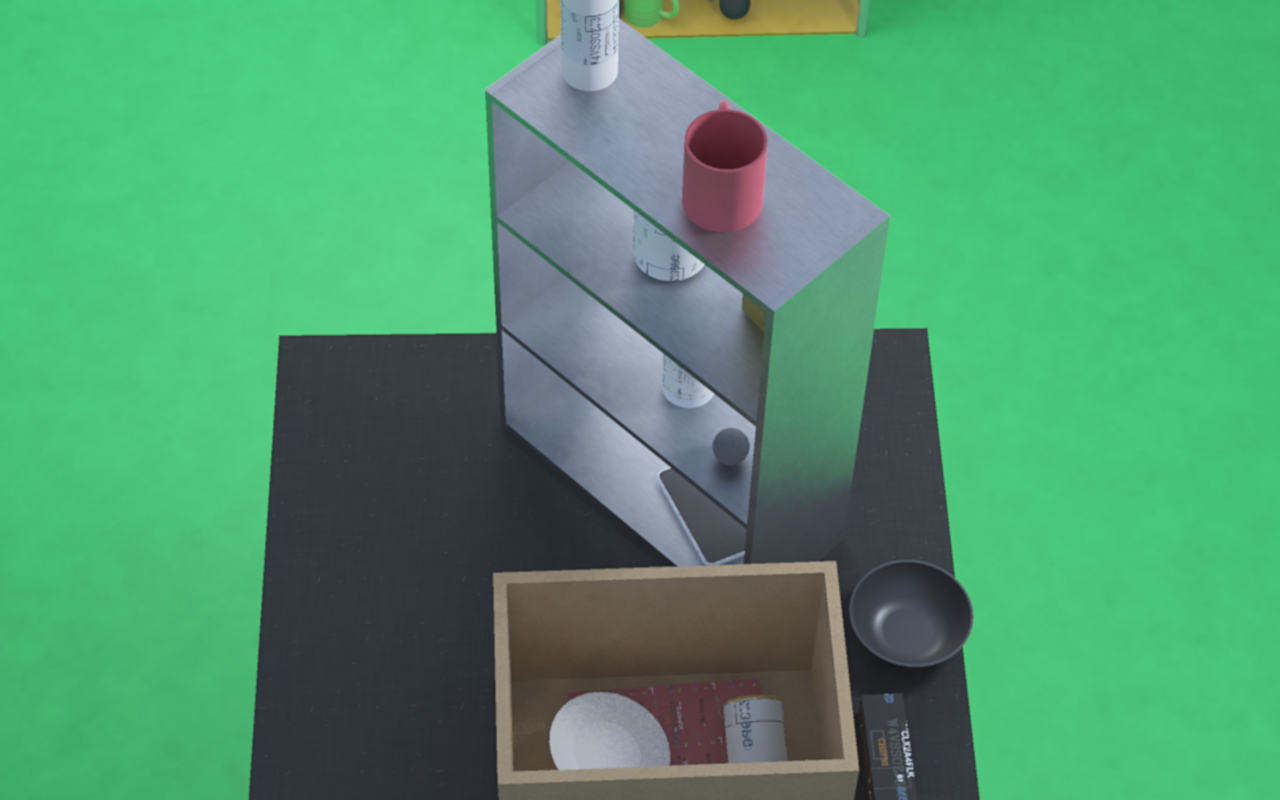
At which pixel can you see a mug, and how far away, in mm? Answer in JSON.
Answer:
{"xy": [724, 169], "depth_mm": 2763}

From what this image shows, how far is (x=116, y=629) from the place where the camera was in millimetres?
4000

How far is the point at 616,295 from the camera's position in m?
2.925

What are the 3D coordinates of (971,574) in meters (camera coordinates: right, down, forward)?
(0.508, 0.267, 4.081)

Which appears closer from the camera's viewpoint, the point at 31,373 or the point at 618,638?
the point at 618,638

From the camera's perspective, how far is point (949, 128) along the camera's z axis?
4.608 m

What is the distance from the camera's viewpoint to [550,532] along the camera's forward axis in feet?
10.616

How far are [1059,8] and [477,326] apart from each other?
4.104 ft

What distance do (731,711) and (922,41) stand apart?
2.043 m

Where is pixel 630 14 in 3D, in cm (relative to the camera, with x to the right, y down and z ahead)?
(-1.7, -68.1, 471.0)

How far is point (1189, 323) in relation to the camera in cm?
436.9

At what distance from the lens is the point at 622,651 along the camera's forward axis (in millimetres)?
3069

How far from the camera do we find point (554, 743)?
298.7 cm

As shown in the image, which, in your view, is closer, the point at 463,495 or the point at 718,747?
the point at 718,747

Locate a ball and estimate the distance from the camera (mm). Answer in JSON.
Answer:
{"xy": [731, 446], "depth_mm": 3008}

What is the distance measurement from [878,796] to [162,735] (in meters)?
1.325

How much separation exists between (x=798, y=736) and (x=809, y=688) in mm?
65

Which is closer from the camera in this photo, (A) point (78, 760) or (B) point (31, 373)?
(A) point (78, 760)

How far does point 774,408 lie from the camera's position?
9.238 feet
